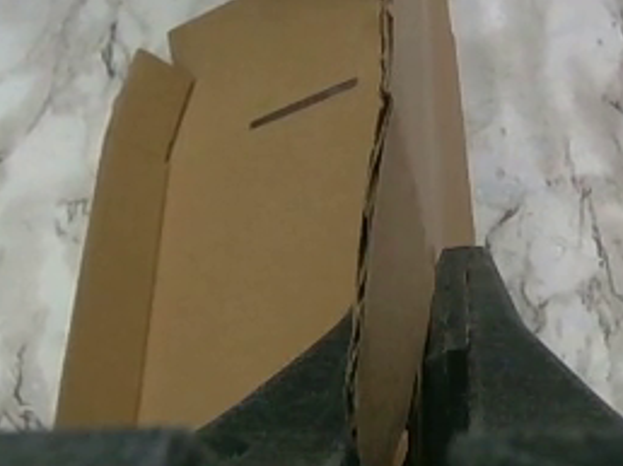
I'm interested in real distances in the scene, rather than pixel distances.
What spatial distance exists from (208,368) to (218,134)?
97mm

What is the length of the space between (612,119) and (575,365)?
10.1 cm

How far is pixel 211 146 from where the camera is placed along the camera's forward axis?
1.256 ft

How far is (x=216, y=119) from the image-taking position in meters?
0.388

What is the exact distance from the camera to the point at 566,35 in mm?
382

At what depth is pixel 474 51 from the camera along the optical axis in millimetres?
390

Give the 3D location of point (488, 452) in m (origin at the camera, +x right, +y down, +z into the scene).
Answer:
(0.006, 0.008, 0.034)

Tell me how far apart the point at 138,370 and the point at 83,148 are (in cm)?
11.1

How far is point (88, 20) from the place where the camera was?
1.466 feet

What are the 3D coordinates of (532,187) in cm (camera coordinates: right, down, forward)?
(8.4, -1.7, 35.6)

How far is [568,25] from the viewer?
1.262ft

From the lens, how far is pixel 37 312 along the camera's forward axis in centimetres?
38.5

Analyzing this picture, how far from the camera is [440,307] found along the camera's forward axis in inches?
4.47

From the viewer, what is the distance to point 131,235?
366mm

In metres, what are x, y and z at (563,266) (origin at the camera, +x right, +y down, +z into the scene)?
(0.092, 0.013, 0.340)
